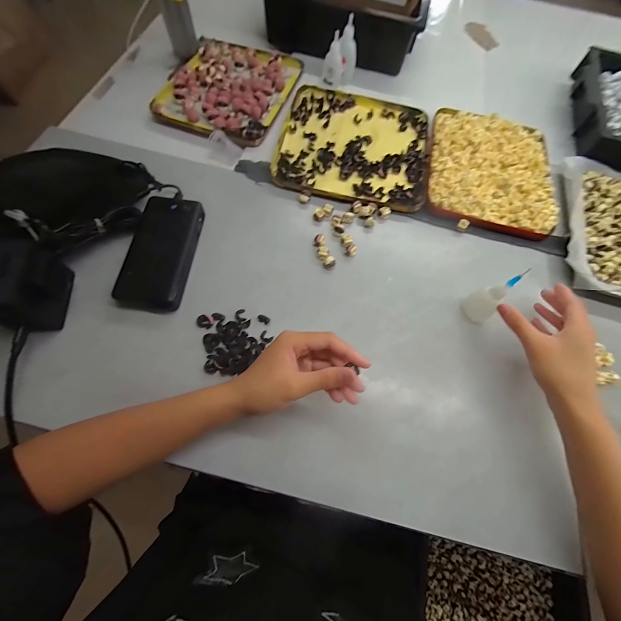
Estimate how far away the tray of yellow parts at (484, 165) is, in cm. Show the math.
Edges: (427, 180), (553, 180)
Physical size ≈ 20.6 cm
Apparent size = 553 - 427 = 126 px
Focal length ≈ 290 px
Depth = focal length * physical size / apparent size = 290 * 20.6 / 126 = 47.4 cm
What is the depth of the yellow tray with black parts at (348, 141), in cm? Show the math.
Edges: (280, 133), (428, 163)
Physical size ≈ 25.2 cm
Apparent size = sqrt((428 - 280)^2 + (163 - 133)^2) = 151 px
Depth = focal length * physical size / apparent size = 290 * 25.2 / 151 = 48.4 cm
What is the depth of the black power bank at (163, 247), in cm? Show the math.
Edges: (179, 198), (142, 310)
Physical size ≈ 15.2 cm
Apparent size = sqrt((179 - 142)^2 + (310 - 198)^2) = 118 px
Depth = focal length * physical size / apparent size = 290 * 15.2 / 118 = 37.4 cm
